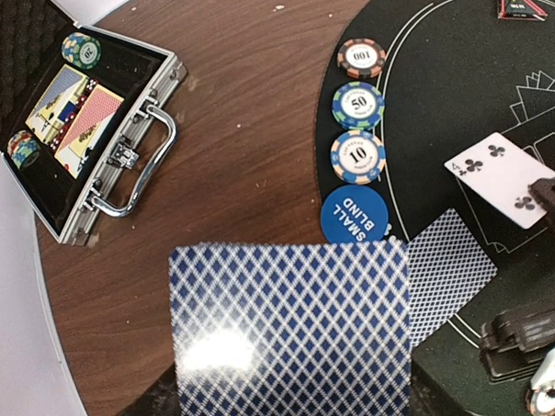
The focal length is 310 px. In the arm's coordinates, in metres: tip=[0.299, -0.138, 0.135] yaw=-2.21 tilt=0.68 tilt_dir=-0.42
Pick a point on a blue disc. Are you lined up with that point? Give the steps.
Blue disc: at (354, 213)
Spot straight below the gripper: (294, 364)
Offset right in the picture ≈ 0.022 m
Offset up in the picture ≈ 0.075 m
Picture right, in the arm's axes = (cos(yaw), sin(yaw)) = (cos(-2.21), sin(-2.21)) = (-0.597, -0.803)
Picture up, in the arm's axes = (-sin(yaw), cos(yaw)) = (0.803, -0.597)
Move = offset right × picture right + offset up × picture up = 0.022 × (-0.597, -0.803) + 0.075 × (0.803, -0.597) = (0.047, -0.062) m
Goal = tip + move = (0.299, -0.138) + (0.047, -0.062) = (0.346, -0.200) m
Length of the move = √(0.047² + (-0.062)²) = 0.078 m
Lined up (within 0.02 m)? 0.078 ≥ 0.02, so no
